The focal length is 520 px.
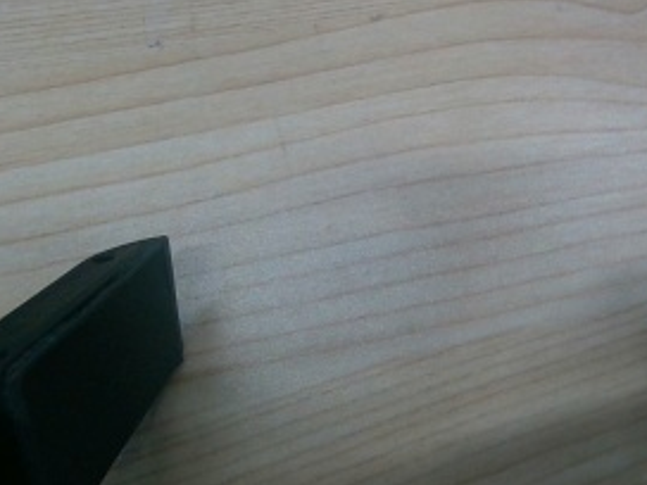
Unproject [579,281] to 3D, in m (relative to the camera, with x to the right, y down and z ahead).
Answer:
(0.050, 0.008, 0.097)

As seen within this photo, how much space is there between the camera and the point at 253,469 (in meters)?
0.090

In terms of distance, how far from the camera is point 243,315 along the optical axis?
10.2 cm

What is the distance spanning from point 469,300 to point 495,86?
5.4cm

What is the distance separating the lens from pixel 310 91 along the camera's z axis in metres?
0.123

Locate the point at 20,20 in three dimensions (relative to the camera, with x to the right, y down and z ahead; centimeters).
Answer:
(-7.7, -5.7, 14.1)

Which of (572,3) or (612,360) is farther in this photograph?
(572,3)

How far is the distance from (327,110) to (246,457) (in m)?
0.075

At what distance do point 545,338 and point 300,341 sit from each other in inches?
1.82

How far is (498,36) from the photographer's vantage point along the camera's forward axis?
0.409 ft

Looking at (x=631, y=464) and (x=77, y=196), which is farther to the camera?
(x=77, y=196)

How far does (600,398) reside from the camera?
88 millimetres

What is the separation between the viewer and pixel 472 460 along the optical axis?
0.283 feet

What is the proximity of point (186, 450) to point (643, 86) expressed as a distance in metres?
0.125

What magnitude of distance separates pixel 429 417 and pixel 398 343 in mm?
14

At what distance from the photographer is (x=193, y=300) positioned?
0.341 ft

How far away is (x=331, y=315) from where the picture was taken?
0.100 meters

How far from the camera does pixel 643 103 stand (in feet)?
0.368

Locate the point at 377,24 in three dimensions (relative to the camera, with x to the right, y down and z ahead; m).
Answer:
(0.014, -0.055, 0.130)

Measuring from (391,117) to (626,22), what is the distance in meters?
0.067

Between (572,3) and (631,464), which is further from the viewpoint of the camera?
(572,3)
